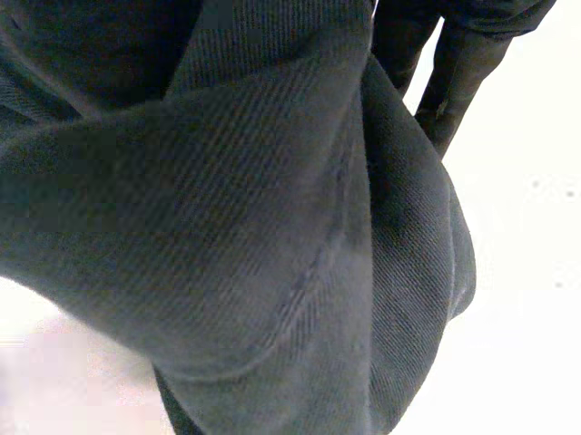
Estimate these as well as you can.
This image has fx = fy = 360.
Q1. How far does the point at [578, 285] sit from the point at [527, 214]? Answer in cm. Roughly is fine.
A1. 10 centimetres

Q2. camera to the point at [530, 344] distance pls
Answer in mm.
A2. 452 millimetres

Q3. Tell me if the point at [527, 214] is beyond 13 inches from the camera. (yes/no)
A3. yes

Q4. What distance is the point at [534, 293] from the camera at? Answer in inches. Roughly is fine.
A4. 18 inches

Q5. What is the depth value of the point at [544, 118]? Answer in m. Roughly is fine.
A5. 0.48 metres

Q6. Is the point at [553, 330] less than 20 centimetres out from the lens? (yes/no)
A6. no

